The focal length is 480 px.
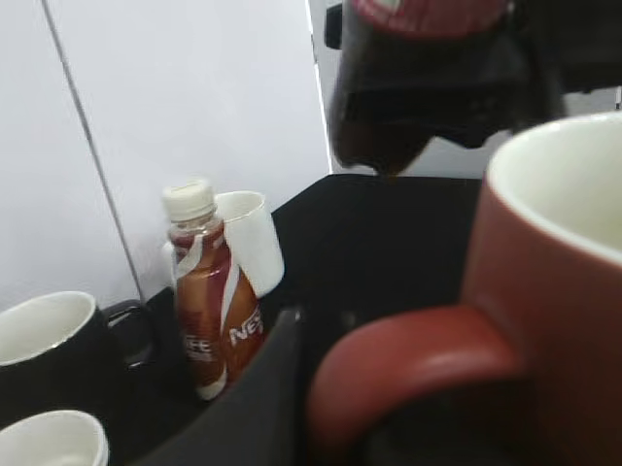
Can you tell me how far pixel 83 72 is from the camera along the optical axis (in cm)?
43.3

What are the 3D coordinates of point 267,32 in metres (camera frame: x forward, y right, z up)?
(0.656, -0.059, 0.252)

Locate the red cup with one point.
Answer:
[559, 282]

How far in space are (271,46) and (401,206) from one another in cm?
28.6

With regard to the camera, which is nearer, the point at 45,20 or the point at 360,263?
the point at 45,20

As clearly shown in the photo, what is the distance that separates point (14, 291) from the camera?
0.396 m

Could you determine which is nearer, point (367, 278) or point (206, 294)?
point (206, 294)

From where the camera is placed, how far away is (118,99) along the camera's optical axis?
0.464 meters

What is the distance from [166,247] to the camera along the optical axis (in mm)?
455

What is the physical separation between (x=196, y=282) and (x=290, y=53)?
482 millimetres

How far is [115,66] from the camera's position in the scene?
0.459 metres

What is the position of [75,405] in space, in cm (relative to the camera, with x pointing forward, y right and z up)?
(31.6, -15.5, -12.4)

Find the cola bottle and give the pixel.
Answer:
[428,68]

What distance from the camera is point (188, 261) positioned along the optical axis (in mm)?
316

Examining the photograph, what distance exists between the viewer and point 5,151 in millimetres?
383

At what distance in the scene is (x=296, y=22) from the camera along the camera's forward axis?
0.717 meters

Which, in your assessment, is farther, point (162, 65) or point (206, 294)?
point (162, 65)

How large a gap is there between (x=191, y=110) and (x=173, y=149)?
0.053 m

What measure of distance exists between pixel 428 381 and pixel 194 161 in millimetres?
517
